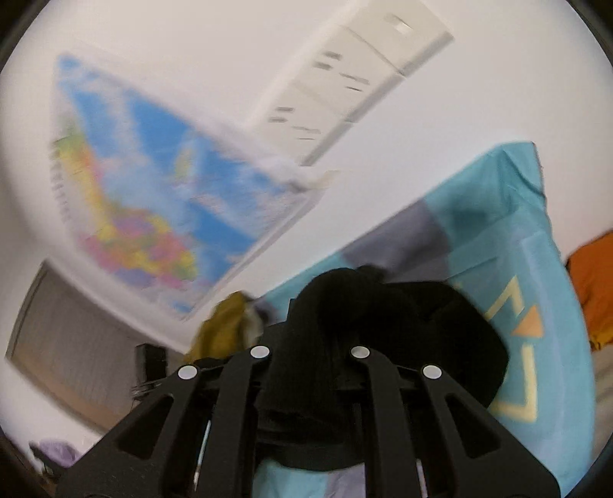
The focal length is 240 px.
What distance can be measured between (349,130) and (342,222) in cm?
12.7

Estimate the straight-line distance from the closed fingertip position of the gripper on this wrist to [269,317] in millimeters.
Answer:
444

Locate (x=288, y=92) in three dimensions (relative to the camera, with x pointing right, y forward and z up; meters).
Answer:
(-0.019, 0.203, 0.157)

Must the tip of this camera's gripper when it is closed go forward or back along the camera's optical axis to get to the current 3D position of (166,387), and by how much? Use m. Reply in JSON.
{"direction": "back", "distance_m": 0.070}

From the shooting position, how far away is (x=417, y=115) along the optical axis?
19.0 centimetres

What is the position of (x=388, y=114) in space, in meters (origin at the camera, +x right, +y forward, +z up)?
(0.081, 0.197, 0.132)

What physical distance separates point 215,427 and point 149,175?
39.2 centimetres

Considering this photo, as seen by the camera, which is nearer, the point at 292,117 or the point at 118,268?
the point at 292,117

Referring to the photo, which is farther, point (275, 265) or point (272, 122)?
point (275, 265)

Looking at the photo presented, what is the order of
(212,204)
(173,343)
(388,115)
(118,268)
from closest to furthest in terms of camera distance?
(388,115) < (212,204) < (118,268) < (173,343)

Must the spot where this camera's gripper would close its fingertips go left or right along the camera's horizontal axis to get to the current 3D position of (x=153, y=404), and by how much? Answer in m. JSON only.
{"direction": "left", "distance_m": 0.050}

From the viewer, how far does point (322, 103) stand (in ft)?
0.672

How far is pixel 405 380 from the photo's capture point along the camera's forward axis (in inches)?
2.69

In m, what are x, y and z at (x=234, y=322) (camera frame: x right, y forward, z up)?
(-0.168, 0.512, -0.173)

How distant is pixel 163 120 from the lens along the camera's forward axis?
23.9 centimetres

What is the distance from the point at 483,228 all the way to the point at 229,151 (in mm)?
328

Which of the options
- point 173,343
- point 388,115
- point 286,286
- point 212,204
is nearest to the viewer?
point 388,115

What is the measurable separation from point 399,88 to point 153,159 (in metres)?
0.342

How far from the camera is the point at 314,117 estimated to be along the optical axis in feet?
0.713

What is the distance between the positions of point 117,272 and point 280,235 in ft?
2.397

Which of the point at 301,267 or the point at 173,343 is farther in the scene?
the point at 173,343

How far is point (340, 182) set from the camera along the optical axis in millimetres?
270

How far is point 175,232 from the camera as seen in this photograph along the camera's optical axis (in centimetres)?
41.3

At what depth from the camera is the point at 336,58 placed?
0.550 feet

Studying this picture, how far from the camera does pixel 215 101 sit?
0.716ft

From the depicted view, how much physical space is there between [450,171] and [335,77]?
159 mm

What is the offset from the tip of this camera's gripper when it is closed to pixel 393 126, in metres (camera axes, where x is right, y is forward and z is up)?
(0.087, 0.077, 0.159)
